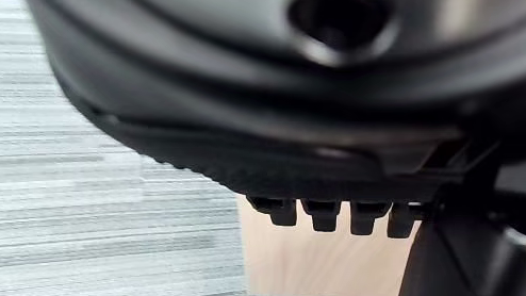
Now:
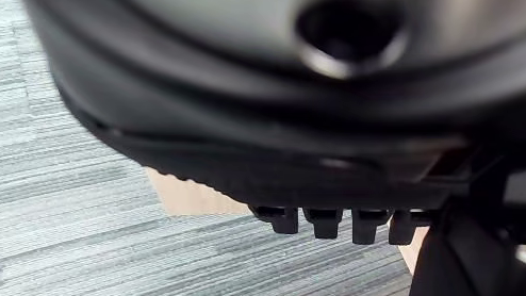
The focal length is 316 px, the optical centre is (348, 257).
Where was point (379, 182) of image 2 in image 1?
on the gripper
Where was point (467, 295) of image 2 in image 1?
on the gripper
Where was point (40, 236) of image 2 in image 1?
[128, 294]
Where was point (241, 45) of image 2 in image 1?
moved
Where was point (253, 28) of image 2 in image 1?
moved
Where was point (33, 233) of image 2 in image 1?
[122, 290]
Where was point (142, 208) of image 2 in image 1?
[222, 278]
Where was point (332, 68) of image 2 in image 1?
moved
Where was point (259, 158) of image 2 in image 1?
on the gripper
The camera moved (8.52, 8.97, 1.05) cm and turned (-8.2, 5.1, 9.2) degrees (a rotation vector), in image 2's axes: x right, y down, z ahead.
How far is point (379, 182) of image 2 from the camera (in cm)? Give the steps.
Same point in image 1: it moves with the camera, so can't triangulate
Depth ≈ 5.7 cm
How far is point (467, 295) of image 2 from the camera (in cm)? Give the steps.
Same point in image 1: it moves with the camera, so can't triangulate
Depth ≈ 5.0 cm
